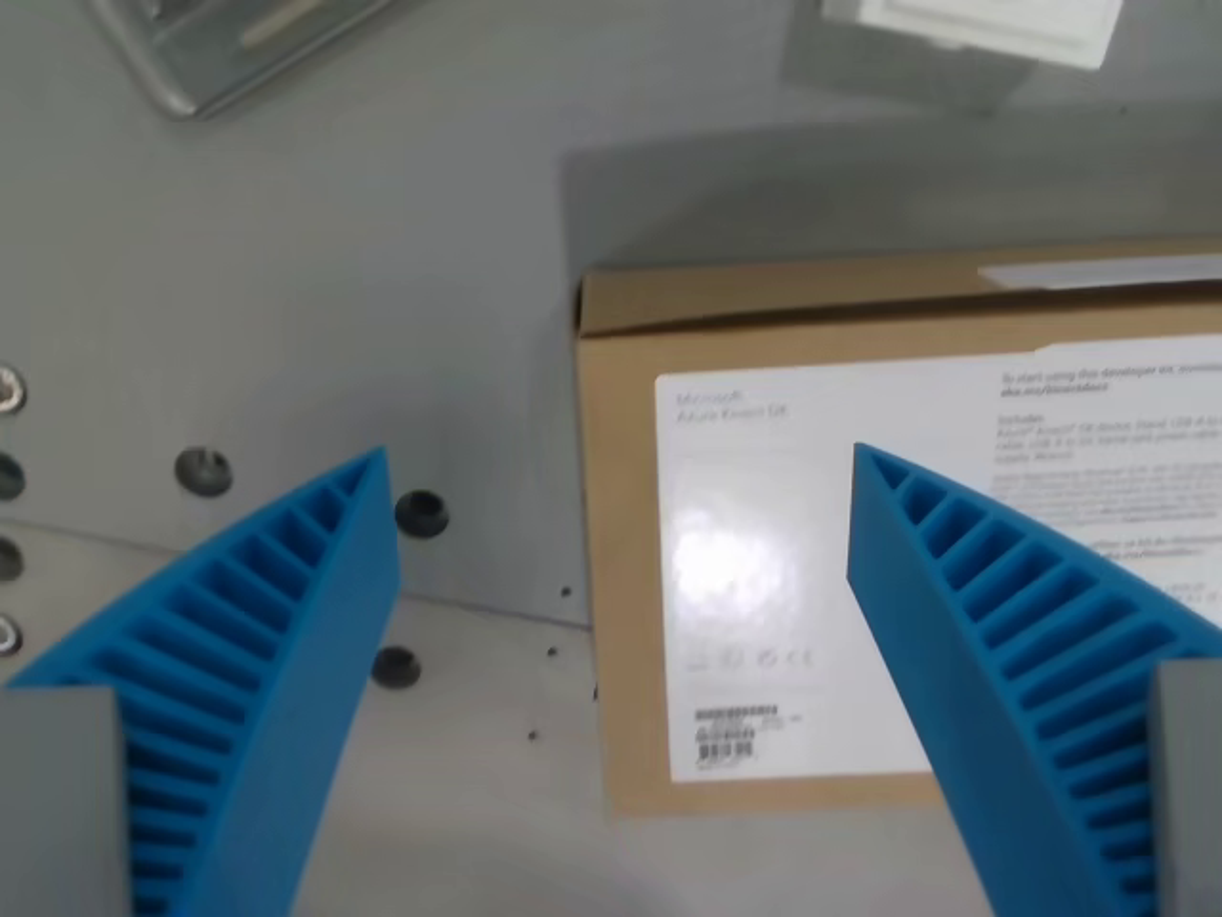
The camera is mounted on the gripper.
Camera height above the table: 34.1 cm
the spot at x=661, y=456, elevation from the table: 6.1 cm
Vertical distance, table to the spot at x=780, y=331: 6.1 cm
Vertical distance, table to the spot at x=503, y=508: 0.0 cm
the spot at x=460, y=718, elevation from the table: 0.0 cm
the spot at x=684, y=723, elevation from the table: 6.2 cm
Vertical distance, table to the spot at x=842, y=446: 6.1 cm
